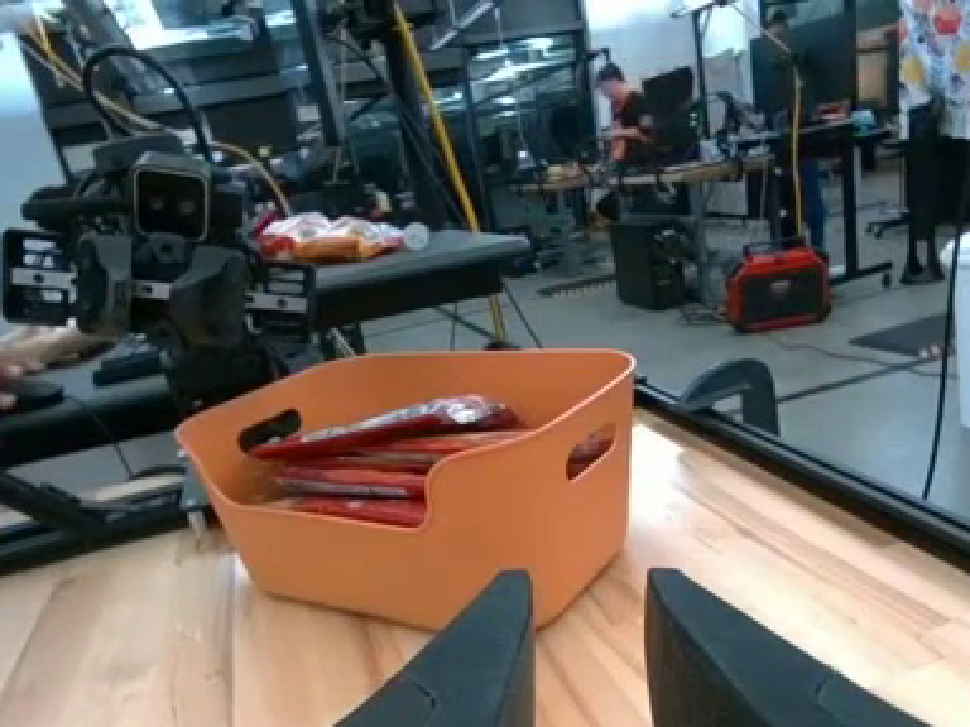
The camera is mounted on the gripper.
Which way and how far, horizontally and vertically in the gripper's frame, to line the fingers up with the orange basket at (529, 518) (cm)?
left by 0.7; down by 12.7

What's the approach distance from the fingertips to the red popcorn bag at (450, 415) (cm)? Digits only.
40.5

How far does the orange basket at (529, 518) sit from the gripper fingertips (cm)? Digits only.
32.7

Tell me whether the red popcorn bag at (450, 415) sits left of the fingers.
Yep.

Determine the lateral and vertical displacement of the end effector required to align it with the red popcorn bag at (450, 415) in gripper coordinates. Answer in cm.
left by 5.7; down by 10.2

